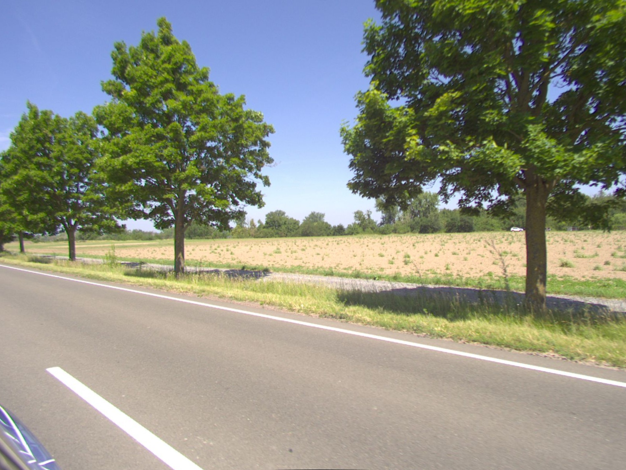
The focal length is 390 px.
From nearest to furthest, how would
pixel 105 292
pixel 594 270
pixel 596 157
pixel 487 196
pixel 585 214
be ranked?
pixel 596 157 < pixel 585 214 < pixel 487 196 < pixel 105 292 < pixel 594 270

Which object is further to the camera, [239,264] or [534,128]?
[239,264]

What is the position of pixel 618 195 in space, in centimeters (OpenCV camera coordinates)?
(764, -96, 954)

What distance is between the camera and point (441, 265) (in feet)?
85.8

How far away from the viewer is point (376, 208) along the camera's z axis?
8864 millimetres

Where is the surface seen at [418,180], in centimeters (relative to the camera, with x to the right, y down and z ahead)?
(281, -141, 1030)

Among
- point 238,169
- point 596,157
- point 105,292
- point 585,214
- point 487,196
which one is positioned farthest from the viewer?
point 238,169

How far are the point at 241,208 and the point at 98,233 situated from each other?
1421 cm

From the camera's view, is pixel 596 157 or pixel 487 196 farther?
pixel 487 196

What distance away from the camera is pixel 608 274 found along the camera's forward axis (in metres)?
19.1

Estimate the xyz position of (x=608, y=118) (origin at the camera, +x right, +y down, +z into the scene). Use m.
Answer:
(4.23, -1.62, 5.46)

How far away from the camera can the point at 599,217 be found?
288 inches

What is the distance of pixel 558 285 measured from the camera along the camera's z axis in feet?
51.2

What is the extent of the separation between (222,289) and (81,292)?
4.27 meters

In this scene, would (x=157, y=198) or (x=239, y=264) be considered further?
(x=239, y=264)

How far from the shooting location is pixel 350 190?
33.8 feet

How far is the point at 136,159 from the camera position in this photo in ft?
47.0

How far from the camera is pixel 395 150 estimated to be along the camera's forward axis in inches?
273

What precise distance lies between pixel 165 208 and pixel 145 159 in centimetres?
511

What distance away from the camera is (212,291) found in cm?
1115

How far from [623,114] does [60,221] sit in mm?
31948

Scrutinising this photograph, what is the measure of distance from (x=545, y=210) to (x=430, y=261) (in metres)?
20.5

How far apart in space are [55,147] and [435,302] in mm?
26975
